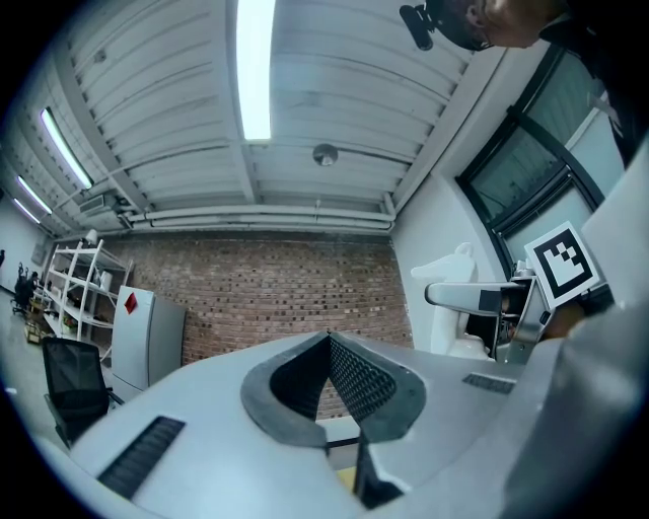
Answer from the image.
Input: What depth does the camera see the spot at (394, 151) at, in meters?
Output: 1.308 meters
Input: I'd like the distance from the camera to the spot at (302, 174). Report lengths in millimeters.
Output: 1553 millimeters
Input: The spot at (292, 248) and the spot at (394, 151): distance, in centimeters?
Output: 156.0 centimeters
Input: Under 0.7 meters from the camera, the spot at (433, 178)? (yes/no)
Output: No
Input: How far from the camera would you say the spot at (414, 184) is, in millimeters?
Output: 1459 millimeters
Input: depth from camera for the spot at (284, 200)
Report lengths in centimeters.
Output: 182.4 centimeters
